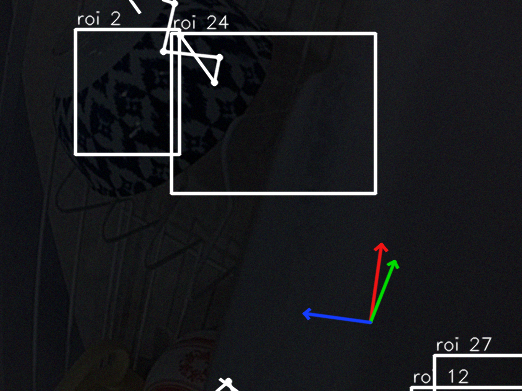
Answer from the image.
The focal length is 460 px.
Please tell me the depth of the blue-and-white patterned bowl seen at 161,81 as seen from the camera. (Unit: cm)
about 16.1 centimetres
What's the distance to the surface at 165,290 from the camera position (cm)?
about 32.1 centimetres
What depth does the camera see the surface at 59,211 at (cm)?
about 38.1 centimetres
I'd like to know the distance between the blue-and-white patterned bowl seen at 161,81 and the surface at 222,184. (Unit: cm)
about 12.7 centimetres
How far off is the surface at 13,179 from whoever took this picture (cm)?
about 41.1 centimetres
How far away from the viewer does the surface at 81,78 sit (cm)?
about 17.0 centimetres
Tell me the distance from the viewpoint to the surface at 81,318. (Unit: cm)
about 38.4 centimetres
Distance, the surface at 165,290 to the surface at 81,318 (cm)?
about 12.2 centimetres
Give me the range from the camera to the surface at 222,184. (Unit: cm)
about 28.3 centimetres
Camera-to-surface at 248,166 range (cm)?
about 27.2 centimetres
